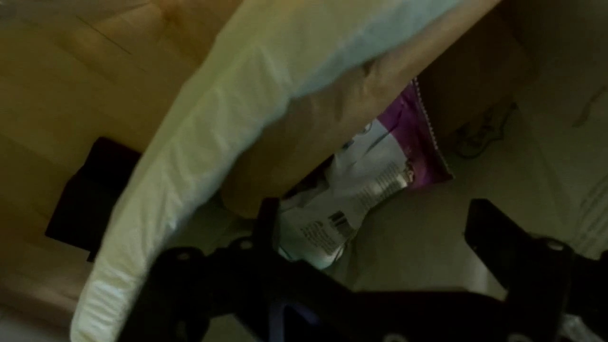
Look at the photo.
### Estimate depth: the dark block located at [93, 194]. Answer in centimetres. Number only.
27.8

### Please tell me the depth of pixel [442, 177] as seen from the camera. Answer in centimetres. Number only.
20.7

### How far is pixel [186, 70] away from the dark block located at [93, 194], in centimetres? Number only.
12.4

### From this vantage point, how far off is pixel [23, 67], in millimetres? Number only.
263

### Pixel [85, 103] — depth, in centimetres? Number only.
27.8

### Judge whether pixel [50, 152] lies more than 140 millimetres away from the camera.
Yes

